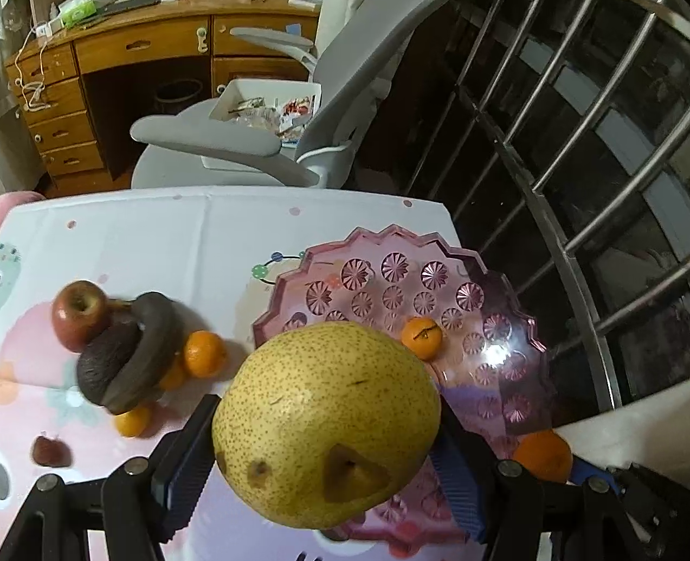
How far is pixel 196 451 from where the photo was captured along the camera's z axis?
0.076 meters

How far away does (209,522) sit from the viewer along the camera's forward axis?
20.4 cm

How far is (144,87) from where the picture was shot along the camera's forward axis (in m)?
1.132

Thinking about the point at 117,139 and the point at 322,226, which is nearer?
the point at 322,226

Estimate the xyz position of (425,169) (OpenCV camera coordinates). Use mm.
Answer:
(209, -289, 819)

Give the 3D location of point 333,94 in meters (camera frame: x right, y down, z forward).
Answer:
(-0.012, -0.284, 0.454)

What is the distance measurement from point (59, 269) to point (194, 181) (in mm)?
411

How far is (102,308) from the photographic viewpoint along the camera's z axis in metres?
0.237

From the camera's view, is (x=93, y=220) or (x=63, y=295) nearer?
(x=63, y=295)

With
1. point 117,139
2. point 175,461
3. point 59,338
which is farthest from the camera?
point 117,139

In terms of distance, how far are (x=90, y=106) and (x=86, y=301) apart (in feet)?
3.805

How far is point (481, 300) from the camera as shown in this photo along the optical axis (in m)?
0.323

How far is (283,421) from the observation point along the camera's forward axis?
7.5 cm

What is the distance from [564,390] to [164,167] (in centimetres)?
86.6

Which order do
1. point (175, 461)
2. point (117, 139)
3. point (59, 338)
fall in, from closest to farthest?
1. point (175, 461)
2. point (59, 338)
3. point (117, 139)

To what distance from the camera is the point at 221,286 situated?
1.048 feet

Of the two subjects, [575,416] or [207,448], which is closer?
[207,448]

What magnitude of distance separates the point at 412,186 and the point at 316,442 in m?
0.896

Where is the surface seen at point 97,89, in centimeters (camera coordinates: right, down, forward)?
(-89.6, -76.1, 84.6)

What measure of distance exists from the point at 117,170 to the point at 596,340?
65.76 inches

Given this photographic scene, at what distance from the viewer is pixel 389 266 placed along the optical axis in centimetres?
32.1

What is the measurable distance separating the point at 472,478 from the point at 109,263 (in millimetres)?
380

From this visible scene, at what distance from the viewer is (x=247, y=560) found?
0.193 meters
